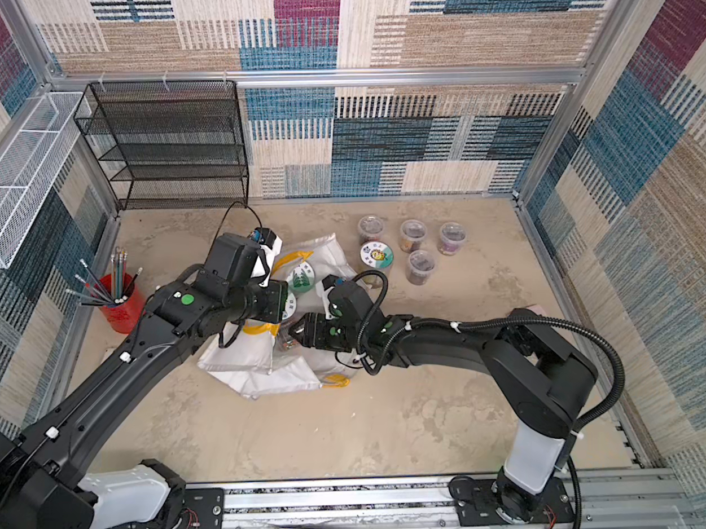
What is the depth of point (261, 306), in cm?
65.5
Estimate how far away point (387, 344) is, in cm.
66.2
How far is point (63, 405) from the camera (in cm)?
43.6
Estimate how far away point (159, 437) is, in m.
0.832
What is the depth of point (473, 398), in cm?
87.8
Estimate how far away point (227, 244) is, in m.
0.563
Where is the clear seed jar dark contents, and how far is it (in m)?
(452, 234), 1.076 m
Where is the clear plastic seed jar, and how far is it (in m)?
(372, 225), 1.101 m
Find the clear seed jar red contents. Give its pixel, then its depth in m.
(413, 229), 1.086 m
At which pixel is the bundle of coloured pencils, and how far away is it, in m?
(118, 257), 0.909 m
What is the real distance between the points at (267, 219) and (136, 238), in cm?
35.6
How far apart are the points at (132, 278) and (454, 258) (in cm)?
77.6
